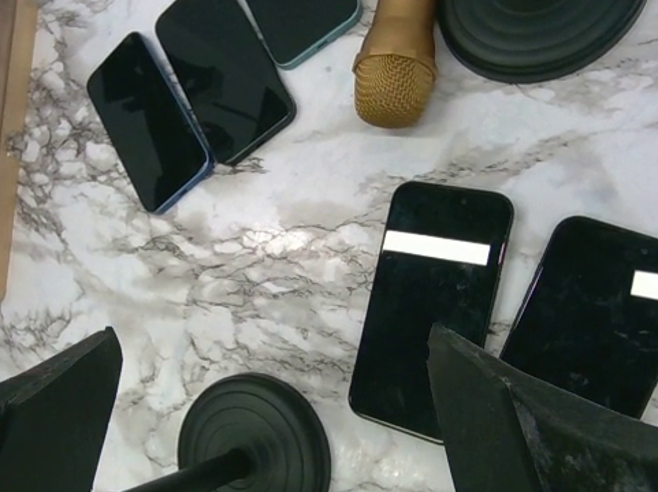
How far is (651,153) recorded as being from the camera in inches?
11.45

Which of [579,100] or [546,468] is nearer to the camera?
[546,468]

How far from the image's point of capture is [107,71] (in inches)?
17.52

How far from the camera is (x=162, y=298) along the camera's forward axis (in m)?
0.405

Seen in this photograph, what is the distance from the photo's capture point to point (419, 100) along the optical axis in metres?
0.312

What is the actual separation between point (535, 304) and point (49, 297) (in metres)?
0.390

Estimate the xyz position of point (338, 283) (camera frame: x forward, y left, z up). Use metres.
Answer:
(0.350, -0.006, -0.025)

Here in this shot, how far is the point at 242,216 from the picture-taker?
15.16 inches

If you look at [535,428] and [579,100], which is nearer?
[535,428]

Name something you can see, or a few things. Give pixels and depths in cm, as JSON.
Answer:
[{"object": "golden-brown microphone", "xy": [397, 37], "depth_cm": 30.7}]

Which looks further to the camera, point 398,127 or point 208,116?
point 208,116

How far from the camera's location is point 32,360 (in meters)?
0.453

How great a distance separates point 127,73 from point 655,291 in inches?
15.75

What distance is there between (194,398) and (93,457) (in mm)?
271

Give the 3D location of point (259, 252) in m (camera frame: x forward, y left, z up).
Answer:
(0.376, 0.049, -0.005)

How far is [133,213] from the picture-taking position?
42.7cm

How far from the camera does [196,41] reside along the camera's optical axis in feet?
1.349

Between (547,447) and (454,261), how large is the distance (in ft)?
0.788
